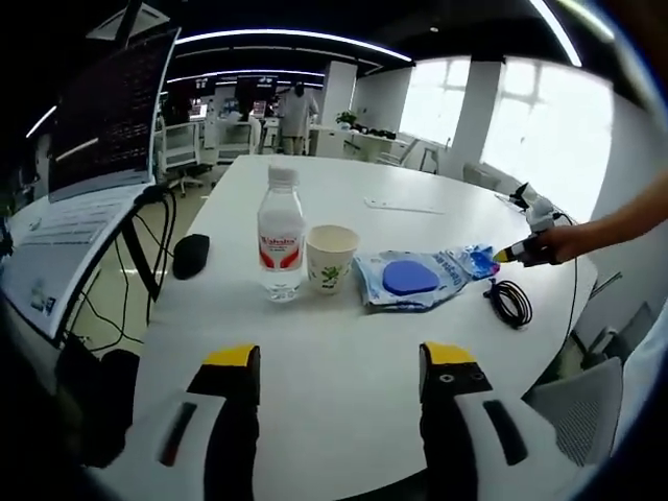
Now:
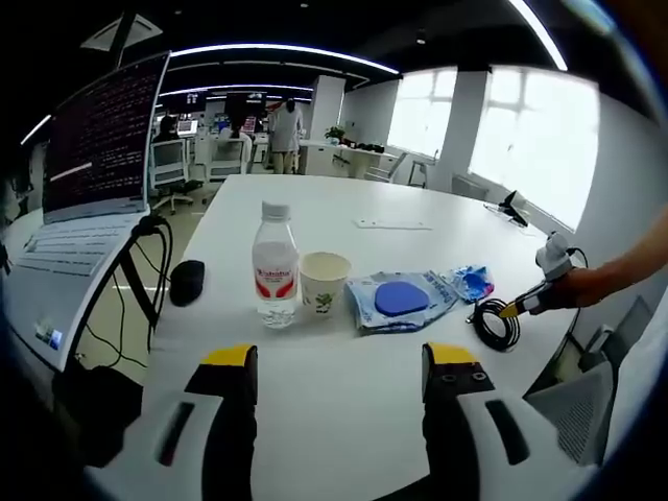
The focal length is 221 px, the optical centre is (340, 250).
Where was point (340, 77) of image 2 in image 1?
[352, 63]
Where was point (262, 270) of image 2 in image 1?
[266, 238]
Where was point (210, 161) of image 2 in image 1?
[218, 144]
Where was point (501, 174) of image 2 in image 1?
[513, 166]
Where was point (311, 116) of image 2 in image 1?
[322, 101]
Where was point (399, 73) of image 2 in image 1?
[412, 61]
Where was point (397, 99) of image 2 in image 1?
[409, 87]
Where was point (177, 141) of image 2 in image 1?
[187, 124]
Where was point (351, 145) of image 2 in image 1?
[362, 130]
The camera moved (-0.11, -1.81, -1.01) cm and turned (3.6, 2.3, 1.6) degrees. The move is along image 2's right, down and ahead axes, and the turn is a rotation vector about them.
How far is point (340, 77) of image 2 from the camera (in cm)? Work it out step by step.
Same point in image 1: (352, 63)
Lens distortion: too large to triangulate
Depth by eye ~ 455.3 cm
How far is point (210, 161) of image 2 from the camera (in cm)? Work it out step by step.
Same point in image 1: (218, 144)
Lens distortion: too large to triangulate
Depth by eye ~ 210.1 cm
